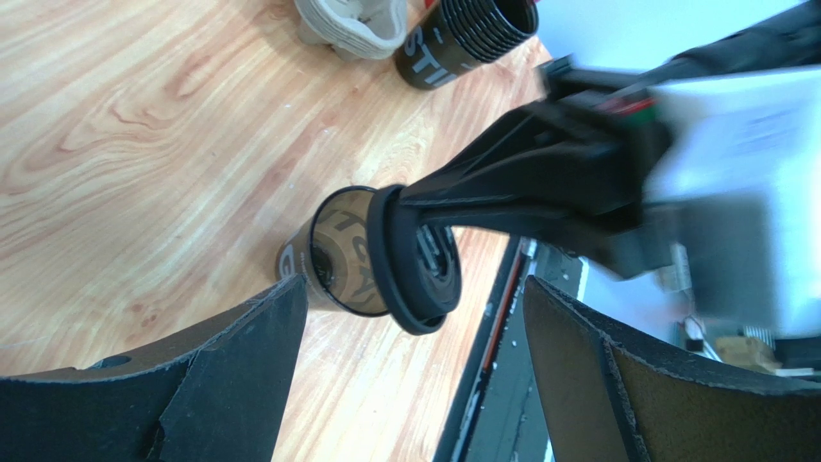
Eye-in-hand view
Q1. How far do I need to slide sideways to line up with the cup at pixel column 323, row 254, in centimeters? Positive means right.
A1. -5.7

Q2. Please estimate how far the cup at pixel column 323, row 254 lies ahead of the gripper tips along its pointing axis. Give it in centimeters.
A2. 7.4

